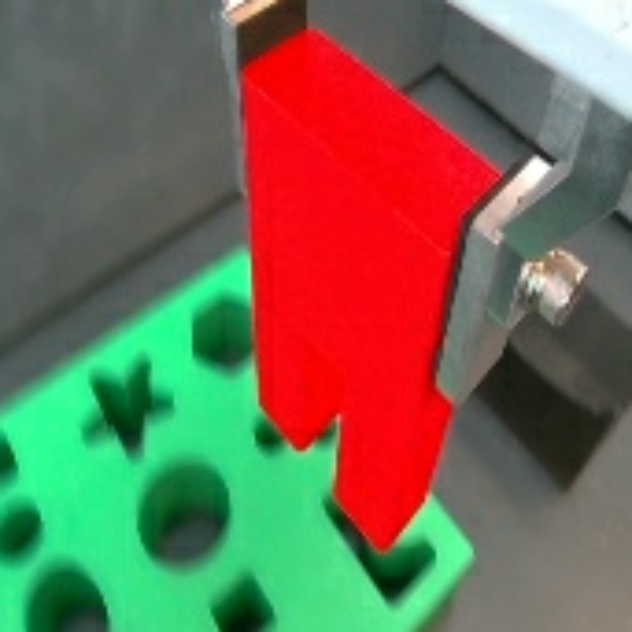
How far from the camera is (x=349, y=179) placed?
0.13 meters

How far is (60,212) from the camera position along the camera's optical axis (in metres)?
0.45

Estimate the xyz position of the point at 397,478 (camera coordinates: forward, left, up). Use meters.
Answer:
(0.163, -0.023, -0.035)

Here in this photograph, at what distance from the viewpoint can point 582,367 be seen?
450 millimetres

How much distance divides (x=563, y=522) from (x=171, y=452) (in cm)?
26.5

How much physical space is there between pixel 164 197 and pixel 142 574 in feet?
0.86

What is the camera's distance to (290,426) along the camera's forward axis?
20.2 cm

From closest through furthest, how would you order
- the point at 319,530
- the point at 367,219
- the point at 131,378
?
the point at 367,219, the point at 319,530, the point at 131,378

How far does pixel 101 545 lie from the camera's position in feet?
1.02

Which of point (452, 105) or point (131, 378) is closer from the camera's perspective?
point (131, 378)

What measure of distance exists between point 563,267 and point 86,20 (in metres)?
0.45

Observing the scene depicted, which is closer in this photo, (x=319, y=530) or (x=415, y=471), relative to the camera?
(x=415, y=471)

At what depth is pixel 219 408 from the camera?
361 millimetres

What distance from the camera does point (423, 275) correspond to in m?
0.12

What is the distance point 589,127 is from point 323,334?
86 millimetres

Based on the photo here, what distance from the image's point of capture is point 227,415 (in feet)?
1.18

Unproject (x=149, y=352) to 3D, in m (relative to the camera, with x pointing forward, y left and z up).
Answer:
(0.379, 0.109, -0.018)

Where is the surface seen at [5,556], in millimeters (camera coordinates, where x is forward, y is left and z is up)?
(322, 177, -102)

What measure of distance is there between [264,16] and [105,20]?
37.5 cm

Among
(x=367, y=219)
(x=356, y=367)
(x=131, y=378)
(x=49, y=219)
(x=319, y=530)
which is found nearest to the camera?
(x=367, y=219)

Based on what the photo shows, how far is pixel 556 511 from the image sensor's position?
39.4cm

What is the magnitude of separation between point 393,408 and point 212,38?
42.6cm

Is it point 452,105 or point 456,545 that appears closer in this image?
point 456,545
